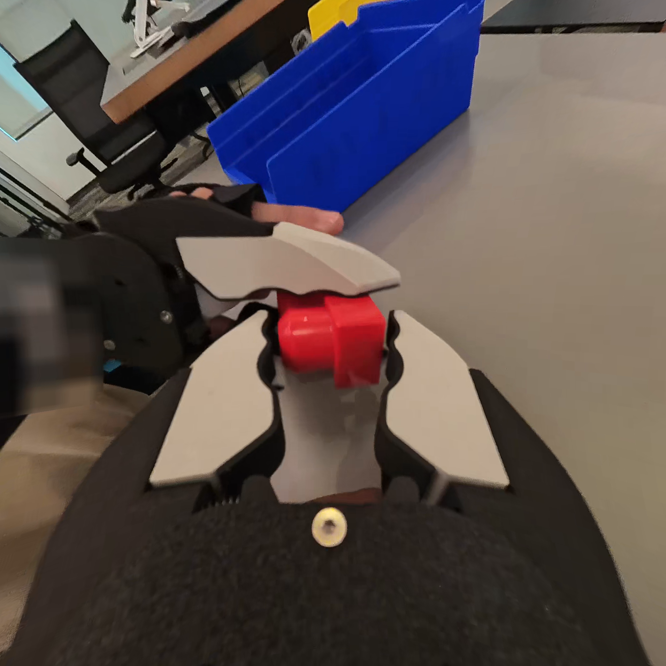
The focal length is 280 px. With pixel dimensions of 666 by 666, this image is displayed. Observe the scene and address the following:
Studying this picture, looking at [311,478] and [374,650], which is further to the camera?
[311,478]

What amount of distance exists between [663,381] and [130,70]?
1.082m

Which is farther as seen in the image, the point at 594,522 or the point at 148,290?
the point at 148,290

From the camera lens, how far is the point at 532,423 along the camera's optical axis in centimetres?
17.3

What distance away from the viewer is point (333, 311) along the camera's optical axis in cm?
10.8

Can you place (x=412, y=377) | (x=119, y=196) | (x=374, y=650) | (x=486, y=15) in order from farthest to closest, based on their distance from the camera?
1. (x=119, y=196)
2. (x=486, y=15)
3. (x=412, y=377)
4. (x=374, y=650)

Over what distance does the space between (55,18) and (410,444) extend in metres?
5.480

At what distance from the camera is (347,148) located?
0.293 metres

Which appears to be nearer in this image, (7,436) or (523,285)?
(7,436)

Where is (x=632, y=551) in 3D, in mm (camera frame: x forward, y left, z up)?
(133, -142, -104)

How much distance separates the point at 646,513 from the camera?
0.137m

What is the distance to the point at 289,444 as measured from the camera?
0.224 metres

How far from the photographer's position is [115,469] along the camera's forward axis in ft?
0.203

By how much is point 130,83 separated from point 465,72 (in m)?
0.604

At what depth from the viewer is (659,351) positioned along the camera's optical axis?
16.7 cm

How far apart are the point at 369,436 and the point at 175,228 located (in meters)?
0.174

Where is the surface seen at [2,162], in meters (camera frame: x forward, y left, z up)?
(3.343, 3.921, 2.026)

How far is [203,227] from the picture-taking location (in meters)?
0.110

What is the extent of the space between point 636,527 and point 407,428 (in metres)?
0.161

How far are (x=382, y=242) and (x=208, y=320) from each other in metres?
0.208

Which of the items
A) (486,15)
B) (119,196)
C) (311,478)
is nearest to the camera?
(311,478)

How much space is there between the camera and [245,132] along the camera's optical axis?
15.96 inches

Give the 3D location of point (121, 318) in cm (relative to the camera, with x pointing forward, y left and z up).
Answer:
(13.4, 10.1, 0.7)
